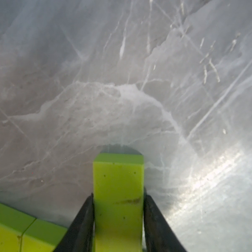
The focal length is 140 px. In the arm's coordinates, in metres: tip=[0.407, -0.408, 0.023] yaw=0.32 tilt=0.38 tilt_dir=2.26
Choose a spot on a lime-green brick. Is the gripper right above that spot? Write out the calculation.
Lime-green brick: at (118, 174)
Where the gripper would land: (119, 203)
Error right in the picture ≈ 0.001 m
Error up in the picture ≈ 0.025 m
Picture right, in the arm's axes = (cos(yaw), sin(yaw)) = (cos(0.32), sin(0.32)) = (0.949, 0.315)
Picture up, in the arm's axes = (-sin(yaw), cos(yaw)) = (-0.315, 0.949)
Move = error right × picture right + error up × picture up = 0.001 × (0.949, 0.315) + 0.025 × (-0.315, 0.949) = (-0.007, 0.024) m
Goal = tip + move = (0.407, -0.408) + (-0.007, 0.024) = (0.400, -0.384) m
Length of the move = √((-0.007)² + 0.024²) = 0.025 m
Lined up (within 0.02 m)? 0.025 ≥ 0.02, so no
